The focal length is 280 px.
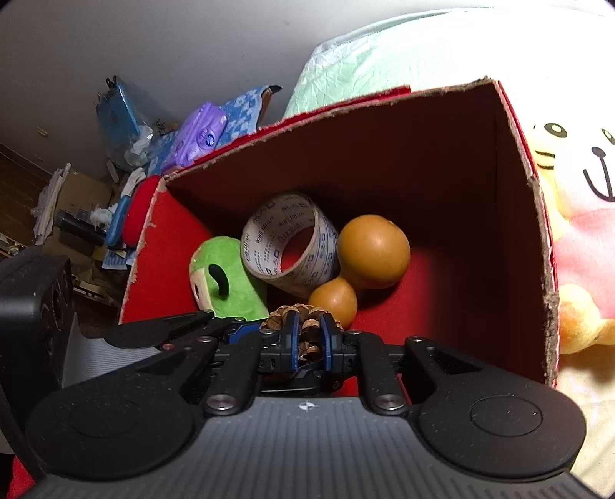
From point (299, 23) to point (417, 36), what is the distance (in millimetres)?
226

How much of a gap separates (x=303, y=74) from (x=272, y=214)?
313mm

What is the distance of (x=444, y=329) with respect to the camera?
0.613 feet

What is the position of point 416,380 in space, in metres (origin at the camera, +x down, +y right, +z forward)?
(0.038, 0.031, 0.072)

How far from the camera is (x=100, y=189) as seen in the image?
2.968 ft

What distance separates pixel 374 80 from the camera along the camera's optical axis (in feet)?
1.081

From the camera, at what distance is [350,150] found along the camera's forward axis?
177mm

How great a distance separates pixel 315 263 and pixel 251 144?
0.319 ft

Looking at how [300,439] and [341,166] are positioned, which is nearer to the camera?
[300,439]

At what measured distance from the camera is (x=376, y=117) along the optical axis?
14.6cm

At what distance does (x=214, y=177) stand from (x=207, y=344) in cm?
17.4

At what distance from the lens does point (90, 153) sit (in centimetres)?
95.7

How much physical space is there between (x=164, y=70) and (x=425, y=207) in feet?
2.361

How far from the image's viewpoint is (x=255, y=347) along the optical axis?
0.278ft

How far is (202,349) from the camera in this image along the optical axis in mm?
81

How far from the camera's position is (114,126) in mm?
688

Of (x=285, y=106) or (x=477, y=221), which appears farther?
(x=285, y=106)

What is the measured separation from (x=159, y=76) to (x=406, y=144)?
733 mm

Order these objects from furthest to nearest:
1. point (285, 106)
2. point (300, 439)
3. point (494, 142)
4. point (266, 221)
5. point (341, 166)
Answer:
point (285, 106), point (266, 221), point (341, 166), point (494, 142), point (300, 439)

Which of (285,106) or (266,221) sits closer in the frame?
(266,221)

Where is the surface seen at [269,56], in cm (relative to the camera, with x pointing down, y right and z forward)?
(-40.5, -8.1, 50.2)

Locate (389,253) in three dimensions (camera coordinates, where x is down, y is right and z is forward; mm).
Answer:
(4, 56, 189)

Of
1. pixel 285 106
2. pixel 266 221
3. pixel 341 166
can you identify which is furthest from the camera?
pixel 285 106
